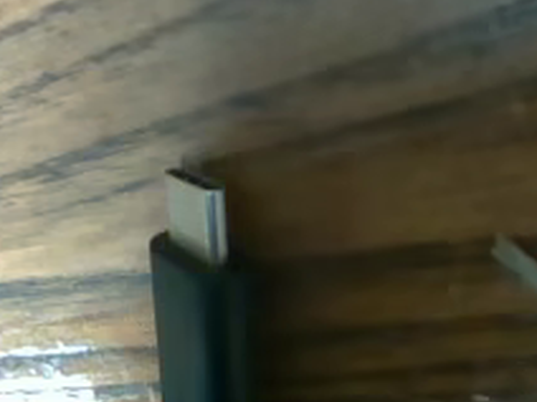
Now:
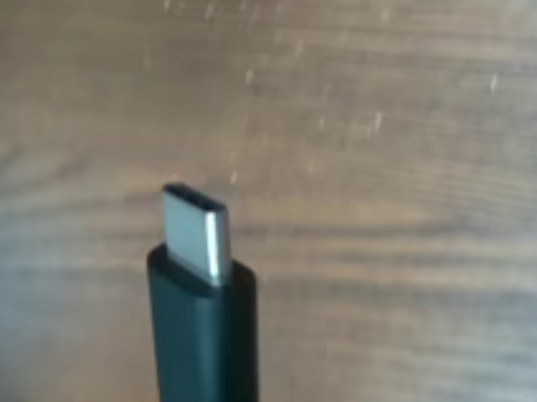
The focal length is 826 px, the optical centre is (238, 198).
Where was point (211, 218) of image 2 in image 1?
moved
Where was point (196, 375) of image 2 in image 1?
on the gripper
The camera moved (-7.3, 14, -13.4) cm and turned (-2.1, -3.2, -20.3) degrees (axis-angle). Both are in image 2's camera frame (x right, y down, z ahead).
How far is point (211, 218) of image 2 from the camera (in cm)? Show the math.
Same point in image 1: it moved, so can't triangulate
Estimated depth ≈ 7.9 cm
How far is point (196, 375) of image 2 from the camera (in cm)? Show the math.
Same point in image 1: it moves with the camera, so can't triangulate
Estimated depth ≈ 8.4 cm
